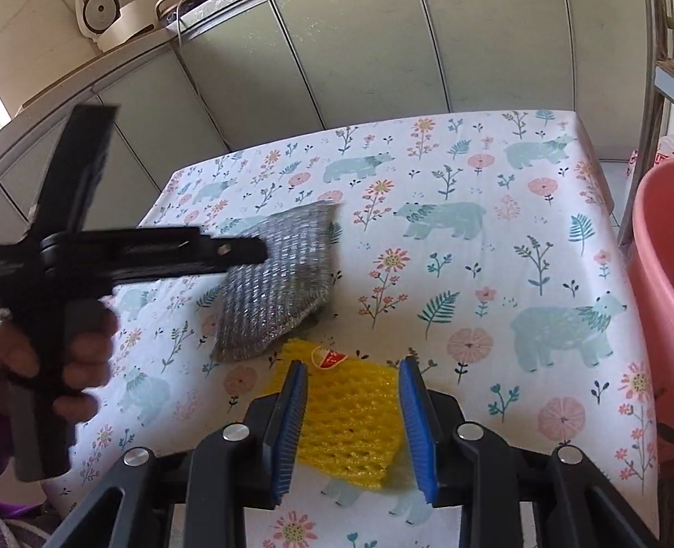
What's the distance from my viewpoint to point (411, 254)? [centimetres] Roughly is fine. Approximately 21 centimetres
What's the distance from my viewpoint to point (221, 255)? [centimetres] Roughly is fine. Approximately 19 centimetres
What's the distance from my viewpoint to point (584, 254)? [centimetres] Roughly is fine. Approximately 16 centimetres
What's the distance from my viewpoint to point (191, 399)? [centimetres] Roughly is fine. Approximately 19 centimetres
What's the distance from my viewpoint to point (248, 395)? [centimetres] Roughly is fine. Approximately 18 centimetres
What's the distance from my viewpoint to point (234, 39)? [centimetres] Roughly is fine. Approximately 82 centimetres
